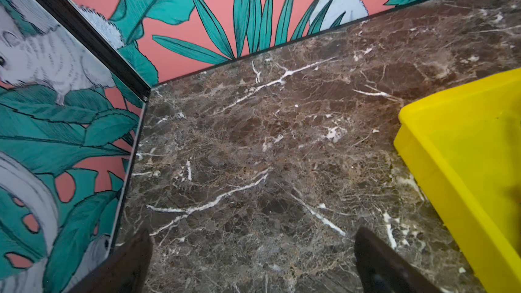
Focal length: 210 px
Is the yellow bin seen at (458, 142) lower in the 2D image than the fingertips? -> no
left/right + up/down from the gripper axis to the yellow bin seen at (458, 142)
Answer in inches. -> right by 11.1 and down by 2.4
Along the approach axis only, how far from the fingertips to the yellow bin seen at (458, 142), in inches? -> 7.0
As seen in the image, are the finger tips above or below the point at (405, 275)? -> above
